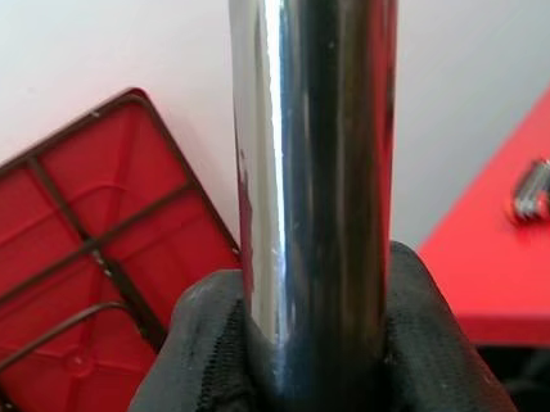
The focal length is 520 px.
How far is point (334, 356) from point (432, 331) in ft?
0.051

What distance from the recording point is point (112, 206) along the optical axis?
42.60 inches

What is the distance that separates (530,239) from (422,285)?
465 millimetres

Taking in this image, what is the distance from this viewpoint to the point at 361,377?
6.3 centimetres

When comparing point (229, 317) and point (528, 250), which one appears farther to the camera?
point (528, 250)

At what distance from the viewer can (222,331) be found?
0.068 meters

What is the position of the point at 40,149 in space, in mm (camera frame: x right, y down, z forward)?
(-474, -114, 1031)

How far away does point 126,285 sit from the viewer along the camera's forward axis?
1.100 m

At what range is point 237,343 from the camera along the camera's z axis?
0.068m

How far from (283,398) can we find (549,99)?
0.881 m

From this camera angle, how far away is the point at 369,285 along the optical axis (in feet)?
0.204

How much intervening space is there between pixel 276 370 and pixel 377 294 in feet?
0.050

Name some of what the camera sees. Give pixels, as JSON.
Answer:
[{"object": "pole", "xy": [312, 117]}]

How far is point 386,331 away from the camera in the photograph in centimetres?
6.7

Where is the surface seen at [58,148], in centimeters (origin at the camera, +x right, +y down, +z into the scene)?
(-44.2, -11.8, 104.2)

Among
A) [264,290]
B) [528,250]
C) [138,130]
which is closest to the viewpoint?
[264,290]

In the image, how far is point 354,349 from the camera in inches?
2.45
